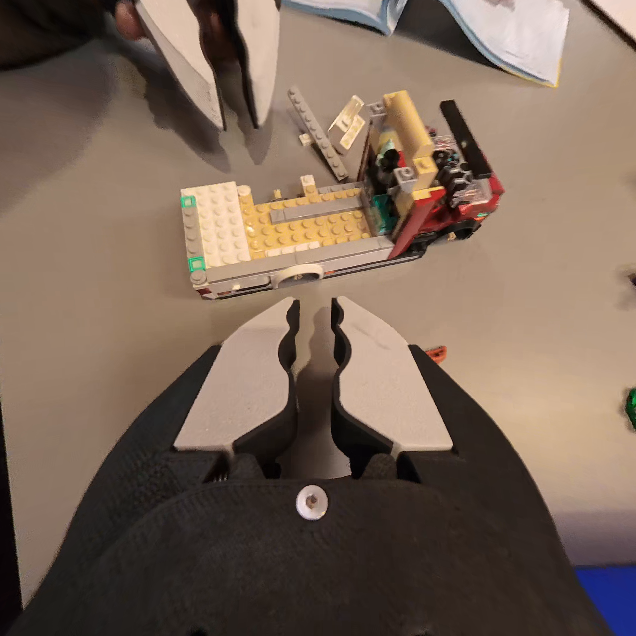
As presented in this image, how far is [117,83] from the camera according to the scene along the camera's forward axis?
0.694 feet

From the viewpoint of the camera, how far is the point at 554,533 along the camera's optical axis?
49 mm

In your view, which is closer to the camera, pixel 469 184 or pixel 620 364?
pixel 469 184

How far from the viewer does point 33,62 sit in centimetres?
21.3

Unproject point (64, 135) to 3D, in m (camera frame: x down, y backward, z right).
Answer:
(-0.133, -0.194, -0.184)

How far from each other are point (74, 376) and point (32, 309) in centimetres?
5.0

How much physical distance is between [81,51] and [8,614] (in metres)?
0.371

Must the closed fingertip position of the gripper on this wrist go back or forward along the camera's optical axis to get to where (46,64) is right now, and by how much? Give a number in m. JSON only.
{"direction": "forward", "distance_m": 0.069}

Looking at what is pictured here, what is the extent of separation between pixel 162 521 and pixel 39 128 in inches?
11.31

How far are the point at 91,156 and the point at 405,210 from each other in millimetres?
221

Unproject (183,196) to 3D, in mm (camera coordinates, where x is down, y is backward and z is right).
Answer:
(-70, -154, -78)

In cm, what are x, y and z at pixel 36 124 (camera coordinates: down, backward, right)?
(-14.1, -19.5, -20.6)

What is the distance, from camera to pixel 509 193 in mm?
201

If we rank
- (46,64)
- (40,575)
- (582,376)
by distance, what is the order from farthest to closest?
1. (46,64)
2. (582,376)
3. (40,575)

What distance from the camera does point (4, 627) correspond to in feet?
0.391

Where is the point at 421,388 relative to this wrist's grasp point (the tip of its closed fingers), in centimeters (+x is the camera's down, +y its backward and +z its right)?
(2.9, 6.6, 3.1)

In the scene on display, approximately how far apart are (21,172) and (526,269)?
1.154 feet

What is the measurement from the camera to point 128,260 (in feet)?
0.551

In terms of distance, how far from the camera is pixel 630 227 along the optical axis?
0.197 meters

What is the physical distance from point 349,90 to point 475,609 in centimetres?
29.8

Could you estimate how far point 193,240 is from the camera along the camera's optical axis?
14.7 cm

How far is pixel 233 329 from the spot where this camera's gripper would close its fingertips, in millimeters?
53

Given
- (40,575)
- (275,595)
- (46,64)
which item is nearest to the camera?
(275,595)

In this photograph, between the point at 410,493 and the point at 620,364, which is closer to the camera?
the point at 410,493

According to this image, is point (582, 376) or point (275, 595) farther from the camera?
point (582, 376)

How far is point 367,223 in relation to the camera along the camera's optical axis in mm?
162

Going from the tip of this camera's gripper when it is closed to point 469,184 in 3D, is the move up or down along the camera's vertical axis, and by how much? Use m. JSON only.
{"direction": "up", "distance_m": 0.059}
